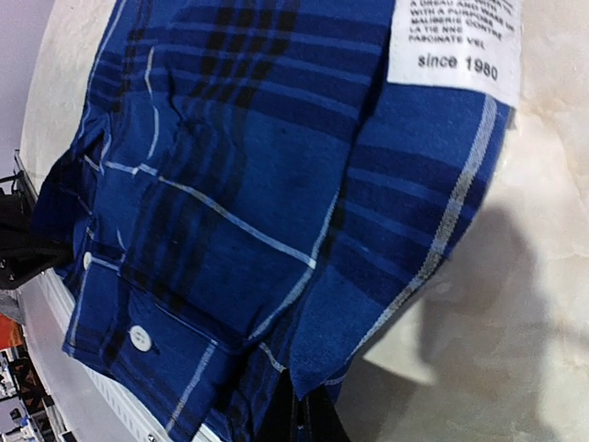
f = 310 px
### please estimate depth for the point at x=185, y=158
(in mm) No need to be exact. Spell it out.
one hundred fourteen millimetres

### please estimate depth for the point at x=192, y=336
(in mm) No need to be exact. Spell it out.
one hundred fifteen millimetres

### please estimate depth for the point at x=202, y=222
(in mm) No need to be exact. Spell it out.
one hundred twelve millimetres

